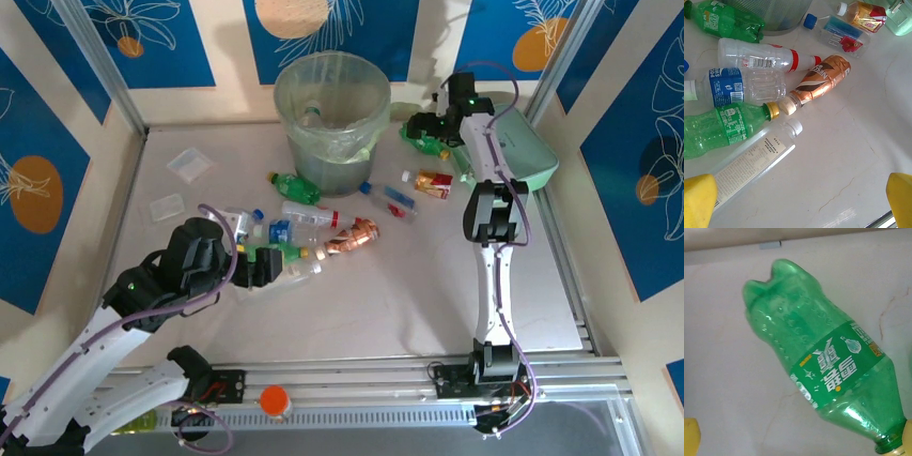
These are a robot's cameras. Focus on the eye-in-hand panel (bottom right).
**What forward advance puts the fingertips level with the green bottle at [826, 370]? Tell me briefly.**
The green bottle at [826, 370]: 3.5 cm.

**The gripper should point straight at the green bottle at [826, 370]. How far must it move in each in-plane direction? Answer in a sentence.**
Shift it 1.4 cm right and 1.0 cm up.

